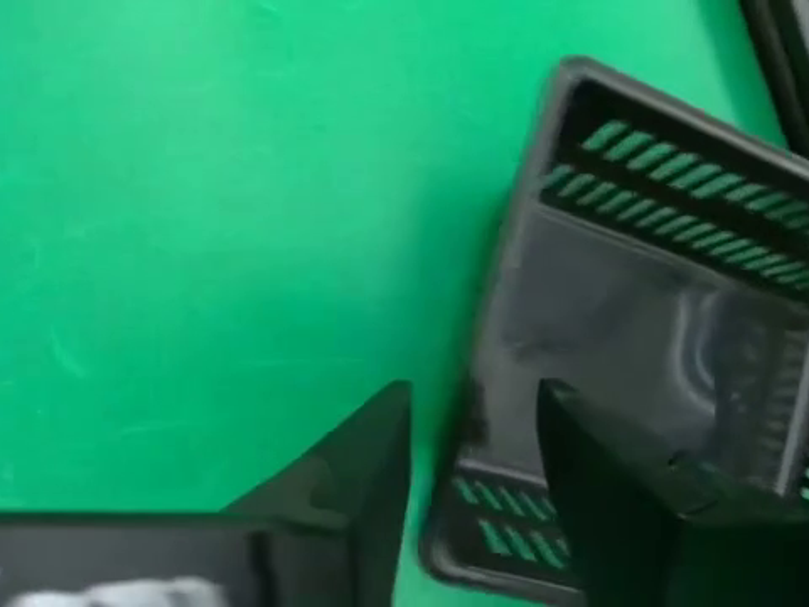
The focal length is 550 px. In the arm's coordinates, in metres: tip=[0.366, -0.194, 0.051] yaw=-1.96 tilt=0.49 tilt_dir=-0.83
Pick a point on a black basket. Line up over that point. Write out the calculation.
Black basket: at (723, 289)
Where the gripper would land: (424, 388)
Error right in the picture ≈ 0.096 m
Error up in the picture ≈ 0.030 m
Picture right, in the arm's axes = (cos(yaw), sin(yaw)) = (cos(-1.96), sin(-1.96)) = (-0.379, -0.925)
Picture up, in the arm's axes = (-sin(yaw), cos(yaw)) = (0.925, -0.379)
Move = error right × picture right + error up × picture up = 0.096 × (-0.379, -0.925) + 0.030 × (0.925, -0.379) = (-0.009, -0.100) m
New position = tip + move = (0.366, -0.194) + (-0.009, -0.100) = (0.357, -0.294) m
Length of the move = √((-0.009)² + (-0.100)²) = 0.100 m
Lined up already (within 0.02 m)? 0.100 ≥ 0.02, so no
